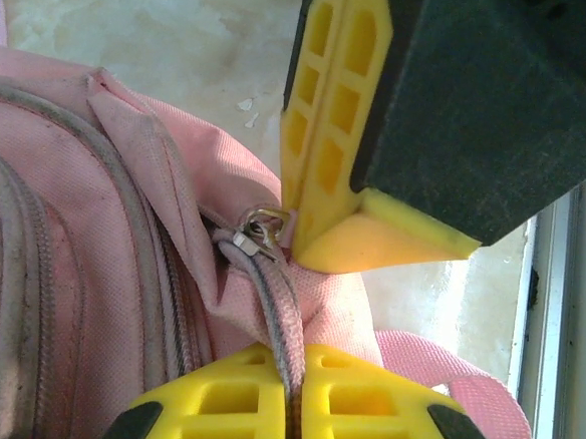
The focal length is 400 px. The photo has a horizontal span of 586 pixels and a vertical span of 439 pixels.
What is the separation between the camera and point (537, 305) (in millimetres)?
176

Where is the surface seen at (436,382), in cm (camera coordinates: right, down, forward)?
(4.4, 5.0, 12.1)

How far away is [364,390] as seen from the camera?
7.2cm

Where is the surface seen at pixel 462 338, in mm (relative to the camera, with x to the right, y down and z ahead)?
(68, 48, 157)

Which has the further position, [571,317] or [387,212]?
[571,317]

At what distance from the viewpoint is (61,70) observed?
137mm

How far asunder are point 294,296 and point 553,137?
0.185ft

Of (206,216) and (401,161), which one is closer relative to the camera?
(401,161)

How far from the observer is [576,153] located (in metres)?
0.07

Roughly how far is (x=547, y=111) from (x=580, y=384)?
0.15 m

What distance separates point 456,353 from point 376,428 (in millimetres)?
111

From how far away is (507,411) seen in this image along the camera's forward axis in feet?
0.38

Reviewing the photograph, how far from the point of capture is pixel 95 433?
95 mm

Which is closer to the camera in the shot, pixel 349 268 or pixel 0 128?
pixel 349 268

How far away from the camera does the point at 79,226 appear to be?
0.11 meters

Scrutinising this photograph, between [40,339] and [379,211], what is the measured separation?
0.08 metres

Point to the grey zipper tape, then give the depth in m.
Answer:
(278,306), 0.081 m

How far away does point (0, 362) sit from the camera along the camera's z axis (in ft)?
0.28
